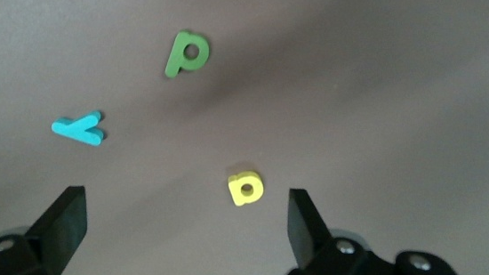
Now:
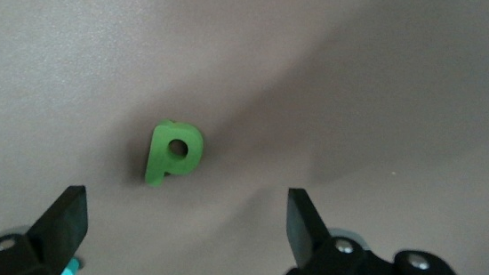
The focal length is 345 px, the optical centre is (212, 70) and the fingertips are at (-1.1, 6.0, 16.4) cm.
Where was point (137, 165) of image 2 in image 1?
[159, 62]
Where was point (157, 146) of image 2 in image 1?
[177, 48]
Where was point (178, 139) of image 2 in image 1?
[192, 43]
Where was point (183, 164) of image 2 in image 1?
[194, 63]
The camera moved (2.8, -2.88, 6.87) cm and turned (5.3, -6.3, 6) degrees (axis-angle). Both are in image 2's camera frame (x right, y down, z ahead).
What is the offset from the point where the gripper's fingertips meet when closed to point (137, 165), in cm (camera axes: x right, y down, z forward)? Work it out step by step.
Match in image 1: (159, 62)
Lens distortion: small
Without the rotation = (159, 62) rotated by (-5.3, 6.3, -6) degrees = (198, 97)
Disparity in y = 97 − 165 = -68 px
Pixels from centre = 97 − 70 = 27 px
Depth = (focal length × move down − pixels from centre × move ahead) / disparity = (345 × (-2.88) − 27 × 6.87) / (-68) = (-993.6 − 185.49) / (-68) = -1179.09 / (-68) = 17.3 cm
Right of the camera = (x − centre x) × depth / focal length = (137 − 212) × 17.3 / 345 = -3.8 cm
Down from the camera = (y − centre y) × depth / focal length = (165 − 70) × 17.3 / 345 = 4.8 cm
From the fingertips = (right, down, depth) − fingertips = (-3.8, 4.8, 17.3) − (-1.1, 6.0, 16.4) = (-2.7, -1.2, 0.9) cm
Is that point where the fingertips would close? maybe
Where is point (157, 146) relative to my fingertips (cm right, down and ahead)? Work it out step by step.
Match in image 1: (177, 48)
Lens distortion: small
Without the rotation = (177, 48) rotated by (-5.3, 6.3, -6) degrees = (215, 82)
Disparity in y = 82 − 146 = -64 px
Pixels from centre = 82 − 70 = 12 px
Depth = (focal length × move down − pixels from centre × move ahead) / disparity = (345 × (-2.88) − 12 × 6.87) / (-64) = (-993.6 − 82.44) / (-64) = -1076.04 / (-64) = 16.8 cm
Right of the camera = (x − centre x) × depth / focal length = (157 − 212) × 16.8 / 345 = -2.7 cm
Down from the camera = (y − centre y) × depth / focal length = (146 − 70) × 16.8 / 345 = 3.7 cm
From the fingertips = (right, down, depth) − fingertips = (-2.7, 3.7, 16.8) − (-1.1, 6.0, 16.4) = (-1.6, -2.3, 0.4) cm
Is that point where the fingertips would close? no
